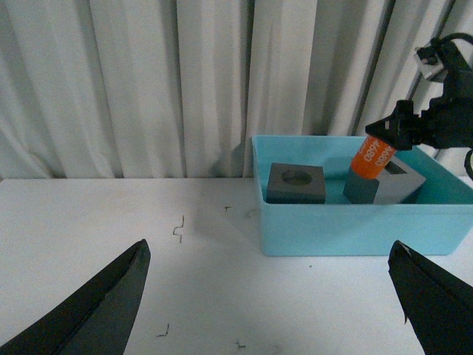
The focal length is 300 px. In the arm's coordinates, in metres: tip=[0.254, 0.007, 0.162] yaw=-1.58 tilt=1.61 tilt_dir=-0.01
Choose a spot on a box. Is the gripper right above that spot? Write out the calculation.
Box: at (355, 222)
Going straight down, the gripper lands: below the image
Offset right in the image ≈ 0.161 m
Offset up in the image ≈ 0.248 m
Image right, in the arm's axes = (cos(yaw), sin(yaw)) = (cos(-1.58), sin(-1.58)) = (-0.009, -1.000)
Image up, in the arm's axes = (-sin(yaw), cos(yaw)) = (1.000, -0.009)
Move = offset right * image right + offset up * image up = 0.161 * (-0.009, -1.000) + 0.248 * (1.000, -0.009) = (0.247, -0.163) m
Goal = tip + move = (0.254, 0.007) + (0.247, -0.163) = (0.501, -0.156) m
Length of the move = sqrt(0.247^2 + (-0.163)^2) = 0.296 m
Lined up (within 0.02 m)? 0.296 >= 0.02, so no
